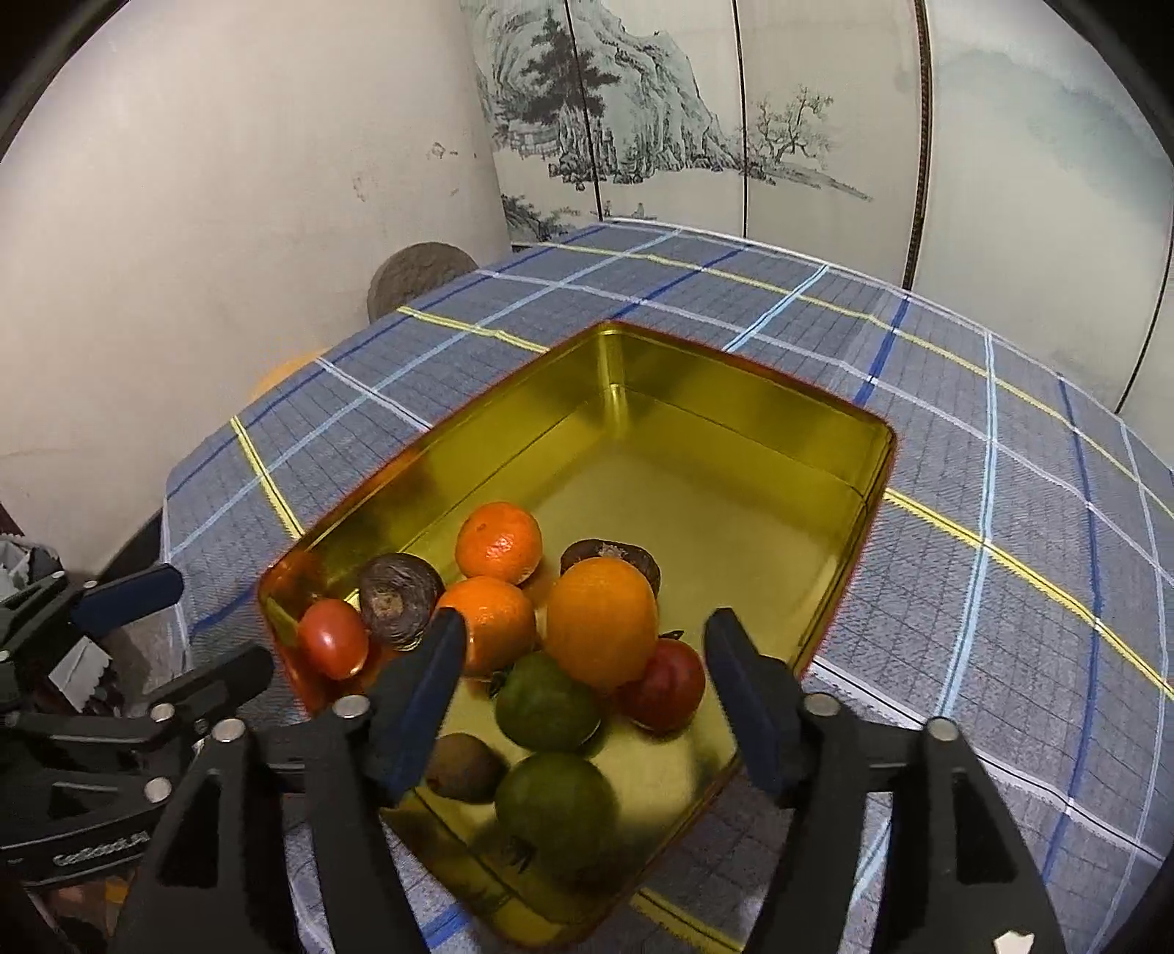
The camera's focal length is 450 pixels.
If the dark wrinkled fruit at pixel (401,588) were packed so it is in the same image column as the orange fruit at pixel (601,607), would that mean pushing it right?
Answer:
yes
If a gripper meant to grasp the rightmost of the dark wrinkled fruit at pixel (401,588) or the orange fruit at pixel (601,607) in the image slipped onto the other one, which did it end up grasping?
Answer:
the dark wrinkled fruit
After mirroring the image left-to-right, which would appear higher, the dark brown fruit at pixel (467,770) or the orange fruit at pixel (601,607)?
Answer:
the orange fruit
